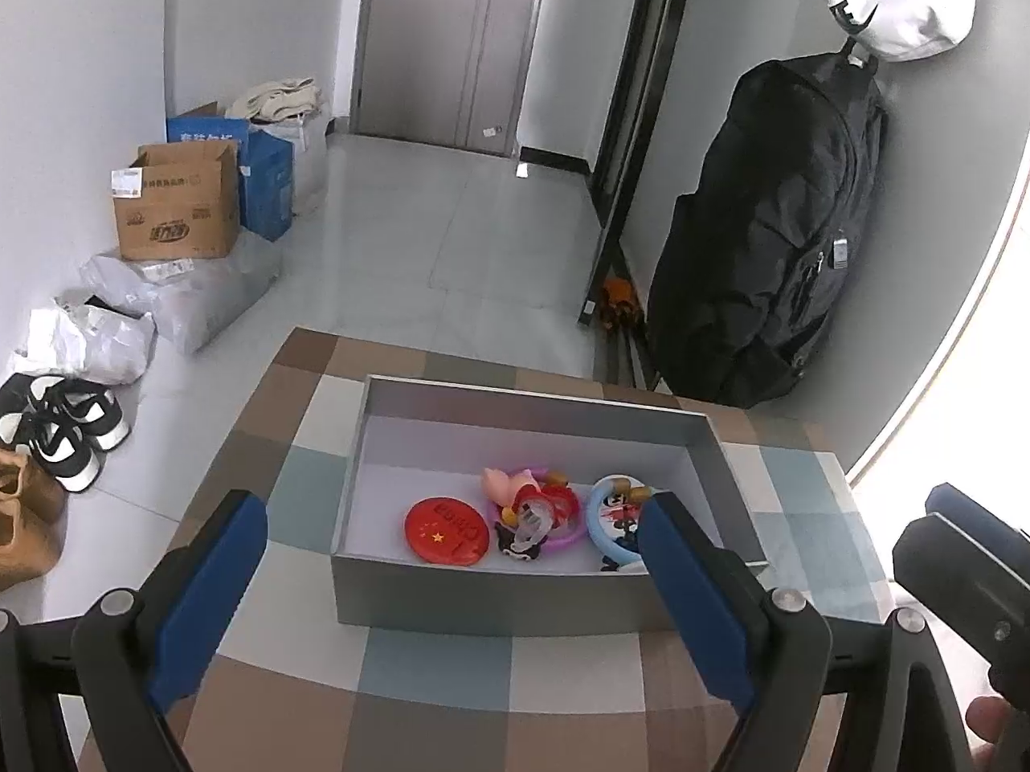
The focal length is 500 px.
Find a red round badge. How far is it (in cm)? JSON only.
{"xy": [447, 530], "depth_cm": 22.7}
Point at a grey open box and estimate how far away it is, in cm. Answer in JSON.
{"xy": [490, 590], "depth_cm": 16.3}
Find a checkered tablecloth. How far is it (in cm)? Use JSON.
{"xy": [436, 701], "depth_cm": 16.8}
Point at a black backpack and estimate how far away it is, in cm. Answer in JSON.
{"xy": [771, 238], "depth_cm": 40.4}
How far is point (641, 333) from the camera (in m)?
1.09
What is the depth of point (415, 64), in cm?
206.3
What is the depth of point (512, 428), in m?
0.24
